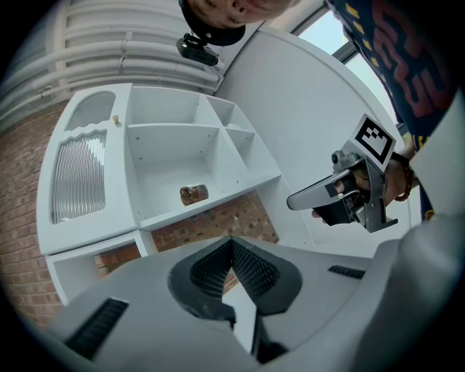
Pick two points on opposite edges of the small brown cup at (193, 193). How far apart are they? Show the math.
Actual size: about 9.4 cm
Opposite edges: (180, 198), (206, 189)
Apparent size = sqrt((206 - 180)^2 + (198 - 189)^2) = 28 px
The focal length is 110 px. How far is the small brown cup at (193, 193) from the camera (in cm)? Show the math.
Depth = focal length * actual size / apparent size = 110 * 9.4 / 28 = 36.9 cm
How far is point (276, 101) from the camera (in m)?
0.795
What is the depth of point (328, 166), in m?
0.645
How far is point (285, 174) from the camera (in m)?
0.906
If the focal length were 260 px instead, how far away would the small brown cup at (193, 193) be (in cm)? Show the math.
Depth = focal length * actual size / apparent size = 260 * 9.4 / 28 = 87.3 cm
